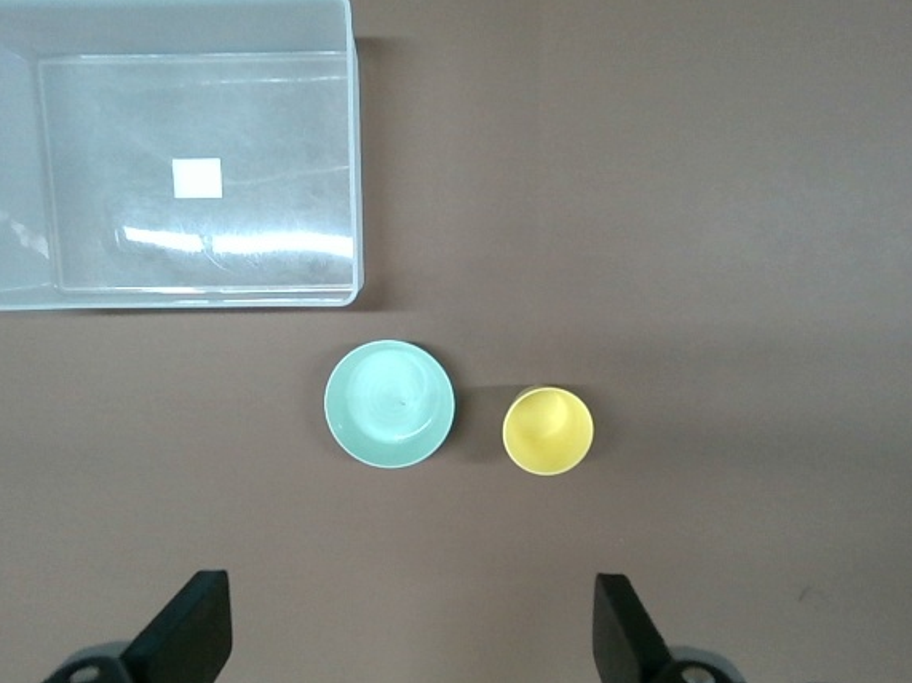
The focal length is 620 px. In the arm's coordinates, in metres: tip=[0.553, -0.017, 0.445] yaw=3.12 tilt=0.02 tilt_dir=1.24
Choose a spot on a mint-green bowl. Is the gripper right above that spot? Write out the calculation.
Mint-green bowl: at (390, 402)
Going straight down, the gripper lands at: (443, 394)
Gap right in the image ≈ -0.053 m
Gap up in the image ≈ -0.010 m
Image right, in the arm's axes = (cos(yaw), sin(yaw)) = (cos(3.12), sin(3.12)) = (-1.000, 0.022)
Image up, in the arm's axes = (-sin(yaw), cos(yaw)) = (-0.022, -1.000)
Move = gap right × image right + gap up × image up = -0.053 × (-1.000, 0.022) + (-0.010) × (-0.022, -1.000) = (0.053, 0.009) m
Goal = tip + move = (0.553, -0.017) + (0.053, 0.009) = (0.606, -0.008) m
Length of the move = √(0.053² + 0.009²) = 0.054 m
Lined up (within 0.02 m)? 0.054 ≥ 0.02, so no
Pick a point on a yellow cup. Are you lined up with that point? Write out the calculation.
Yellow cup: at (547, 425)
Going straight down, the gripper lands at: (443, 394)
Gap right in the image ≈ 0.100 m
Gap up in the image ≈ -0.033 m
Image right, in the arm's axes = (cos(yaw), sin(yaw)) = (cos(3.12), sin(3.12)) = (-1.000, 0.022)
Image up, in the arm's axes = (-sin(yaw), cos(yaw)) = (-0.022, -1.000)
Move = gap right × image right + gap up × image up = 0.100 × (-1.000, 0.022) + (-0.033) × (-0.022, -1.000) = (-0.099, 0.035) m
Goal = tip + move = (0.553, -0.017) + (-0.099, 0.035) = (0.454, 0.018) m
Length of the move = √((-0.099)² + 0.035²) = 0.105 m
Lined up (within 0.02 m)? 0.105 ≥ 0.02, so no
